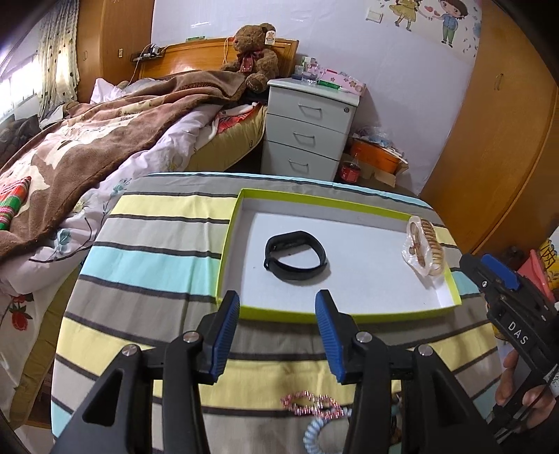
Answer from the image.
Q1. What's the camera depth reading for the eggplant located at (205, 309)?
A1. Eggplant not visible

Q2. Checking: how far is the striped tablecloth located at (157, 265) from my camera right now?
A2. 20.4 centimetres

